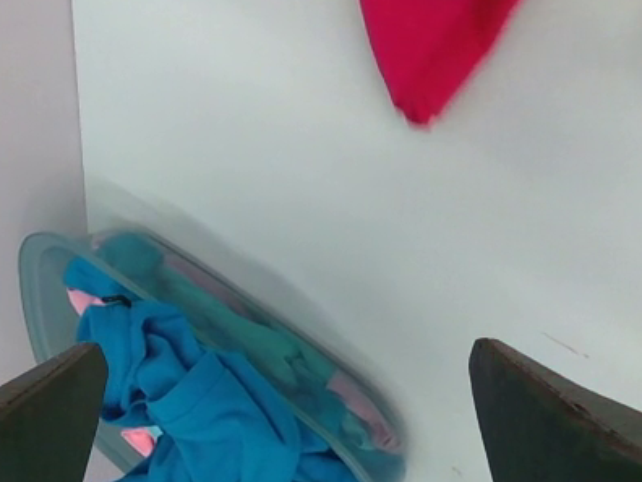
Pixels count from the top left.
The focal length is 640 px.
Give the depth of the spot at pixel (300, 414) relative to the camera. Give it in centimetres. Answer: about 36.3 cm
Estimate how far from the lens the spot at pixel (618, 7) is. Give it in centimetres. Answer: about 25.0 cm
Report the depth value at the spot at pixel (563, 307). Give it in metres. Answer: about 0.321 m
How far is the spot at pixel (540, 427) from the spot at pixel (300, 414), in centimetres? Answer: about 26.8 cm
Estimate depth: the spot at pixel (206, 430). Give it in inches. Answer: about 13.7 in
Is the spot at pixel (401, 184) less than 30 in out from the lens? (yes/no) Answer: yes
